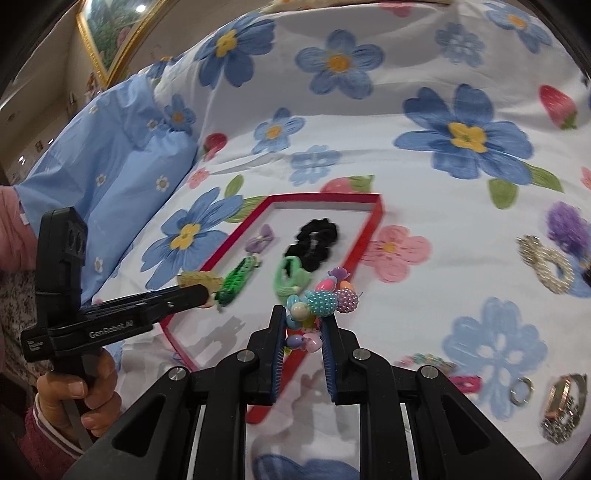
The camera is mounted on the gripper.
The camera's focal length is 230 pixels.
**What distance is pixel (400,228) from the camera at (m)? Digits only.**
0.254

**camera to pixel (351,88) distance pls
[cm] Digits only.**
37.2

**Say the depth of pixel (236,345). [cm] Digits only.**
23.4

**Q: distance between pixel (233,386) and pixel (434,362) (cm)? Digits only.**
16.3

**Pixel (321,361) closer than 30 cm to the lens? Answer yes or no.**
yes

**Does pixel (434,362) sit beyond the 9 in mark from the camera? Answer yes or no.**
no

